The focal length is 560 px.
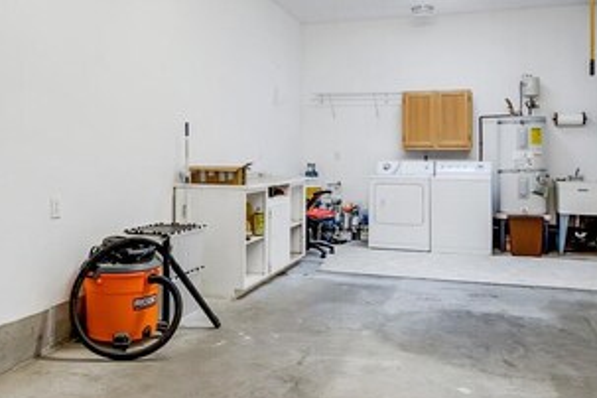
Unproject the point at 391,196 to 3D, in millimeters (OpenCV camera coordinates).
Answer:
(1137, -57, 7145)

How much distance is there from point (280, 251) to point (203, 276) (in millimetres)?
1065

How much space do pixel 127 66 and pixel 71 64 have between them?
0.62m

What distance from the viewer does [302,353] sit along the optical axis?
338cm

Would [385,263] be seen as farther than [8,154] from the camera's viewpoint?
Yes

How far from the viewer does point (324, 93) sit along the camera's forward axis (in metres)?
8.16

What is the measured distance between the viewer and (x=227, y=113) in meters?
5.71

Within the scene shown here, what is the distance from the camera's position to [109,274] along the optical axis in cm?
323

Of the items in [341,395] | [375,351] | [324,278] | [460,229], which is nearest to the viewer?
[341,395]

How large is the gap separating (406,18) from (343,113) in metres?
1.56

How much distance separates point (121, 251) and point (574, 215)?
18.2ft

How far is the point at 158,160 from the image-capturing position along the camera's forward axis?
4.45 m

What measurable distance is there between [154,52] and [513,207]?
4866 mm

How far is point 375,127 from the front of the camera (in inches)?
315

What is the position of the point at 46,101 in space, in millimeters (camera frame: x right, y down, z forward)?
(-1483, -576, 3189)

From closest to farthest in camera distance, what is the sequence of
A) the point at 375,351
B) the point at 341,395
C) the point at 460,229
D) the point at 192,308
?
the point at 341,395
the point at 375,351
the point at 192,308
the point at 460,229

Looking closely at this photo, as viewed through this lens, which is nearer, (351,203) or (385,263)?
(385,263)

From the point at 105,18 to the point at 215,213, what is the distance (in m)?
1.74

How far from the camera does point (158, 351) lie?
336 cm

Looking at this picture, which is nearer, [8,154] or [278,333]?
[8,154]

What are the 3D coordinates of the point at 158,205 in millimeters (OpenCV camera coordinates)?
(-1131, 46, 4457)

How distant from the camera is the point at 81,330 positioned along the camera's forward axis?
10.6 feet

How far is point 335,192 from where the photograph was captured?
813cm
